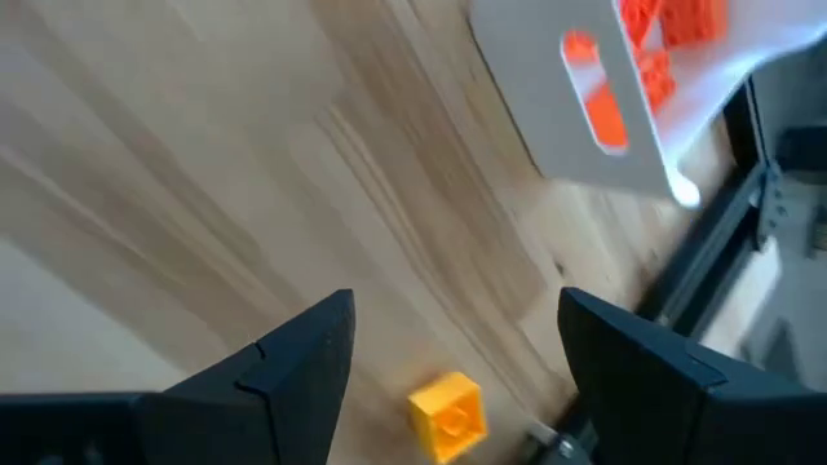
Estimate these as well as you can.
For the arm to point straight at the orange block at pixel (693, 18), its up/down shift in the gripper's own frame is 3.7 inches up.
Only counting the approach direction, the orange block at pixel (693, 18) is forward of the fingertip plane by 8.3 inches.
